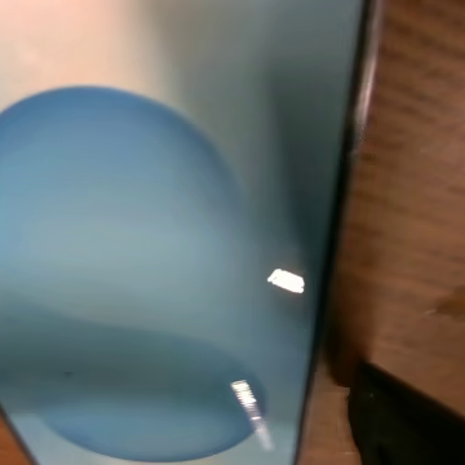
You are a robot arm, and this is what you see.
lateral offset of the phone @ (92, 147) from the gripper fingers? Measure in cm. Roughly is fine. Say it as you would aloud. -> left by one centimetre
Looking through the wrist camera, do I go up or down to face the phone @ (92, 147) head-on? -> up
